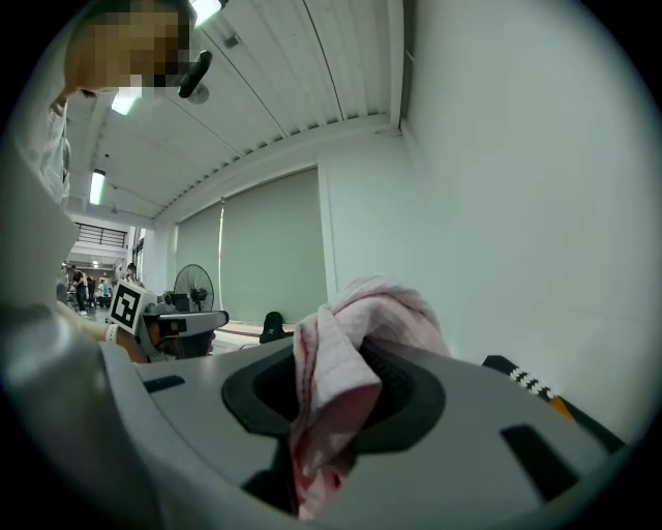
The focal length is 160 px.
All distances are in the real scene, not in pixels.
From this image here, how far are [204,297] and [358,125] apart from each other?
268.4 cm

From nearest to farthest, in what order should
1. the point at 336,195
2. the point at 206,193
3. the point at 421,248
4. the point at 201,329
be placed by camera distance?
the point at 201,329, the point at 421,248, the point at 336,195, the point at 206,193

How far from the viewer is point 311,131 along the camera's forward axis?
60.53 inches

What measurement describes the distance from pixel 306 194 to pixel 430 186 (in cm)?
132.5

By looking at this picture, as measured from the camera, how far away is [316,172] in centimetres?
176.2

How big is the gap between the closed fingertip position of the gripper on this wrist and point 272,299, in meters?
1.864

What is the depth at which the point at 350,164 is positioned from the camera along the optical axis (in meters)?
1.492

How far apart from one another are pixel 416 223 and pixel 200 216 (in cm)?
331.1

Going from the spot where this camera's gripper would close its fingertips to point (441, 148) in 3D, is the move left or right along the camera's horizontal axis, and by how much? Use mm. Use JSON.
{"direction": "right", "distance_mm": 766}

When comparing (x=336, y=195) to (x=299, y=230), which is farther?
(x=299, y=230)

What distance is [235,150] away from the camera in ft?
5.355

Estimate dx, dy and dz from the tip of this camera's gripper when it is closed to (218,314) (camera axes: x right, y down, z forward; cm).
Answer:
(-17.9, 3.4, 10.4)

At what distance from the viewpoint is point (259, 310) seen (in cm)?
180.1

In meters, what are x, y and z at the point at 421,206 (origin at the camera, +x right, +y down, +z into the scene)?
(0.799, -0.493, 1.288)

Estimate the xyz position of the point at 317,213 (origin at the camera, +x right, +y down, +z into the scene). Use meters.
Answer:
(-0.197, -0.523, 1.715)

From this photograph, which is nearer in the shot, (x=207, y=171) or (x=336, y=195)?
(x=336, y=195)

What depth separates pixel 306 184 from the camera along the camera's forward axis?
1778 mm

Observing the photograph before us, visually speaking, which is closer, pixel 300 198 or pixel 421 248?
pixel 421 248

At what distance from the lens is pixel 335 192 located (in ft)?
4.924

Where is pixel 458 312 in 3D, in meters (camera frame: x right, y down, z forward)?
(0.903, 0.378, 0.930)

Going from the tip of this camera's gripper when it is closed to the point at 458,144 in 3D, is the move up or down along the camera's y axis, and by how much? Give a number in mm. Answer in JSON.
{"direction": "up", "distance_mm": 734}

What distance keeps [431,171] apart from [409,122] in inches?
26.87

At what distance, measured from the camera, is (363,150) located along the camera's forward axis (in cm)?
146.9

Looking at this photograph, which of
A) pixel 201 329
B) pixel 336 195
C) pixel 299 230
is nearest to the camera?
pixel 201 329

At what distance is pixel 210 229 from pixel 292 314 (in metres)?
1.952

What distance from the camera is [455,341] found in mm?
949

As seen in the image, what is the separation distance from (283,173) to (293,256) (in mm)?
1082
